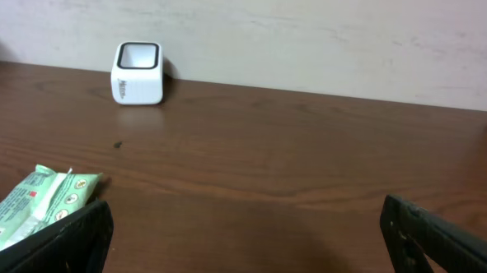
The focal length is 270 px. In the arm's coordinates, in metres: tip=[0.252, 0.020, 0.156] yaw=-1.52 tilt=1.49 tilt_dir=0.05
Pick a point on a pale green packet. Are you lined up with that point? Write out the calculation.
Pale green packet: at (52, 193)
Where the gripper would land if lowered straight down: below the picture
Gap right in the picture: about -0.185 m
Gap up in the picture: about 0.133 m
Picture right, in the arm's axes = (cos(yaw), sin(yaw)) = (cos(-1.52), sin(-1.52)) = (0.051, -0.999)
Picture up, in the arm's axes = (-sin(yaw), cos(yaw)) = (0.999, 0.051)
Move = gap right * picture right + gap up * picture up = -0.185 * (0.051, -0.999) + 0.133 * (0.999, 0.051) = (0.123, 0.192) m
New position = tip + move = (0.252, 0.020) + (0.123, 0.192) = (0.375, 0.212) m
Distance to move = sqrt(0.123^2 + 0.192^2) = 0.228 m
Lined up (within 0.02 m)? 0.228 >= 0.02, so no
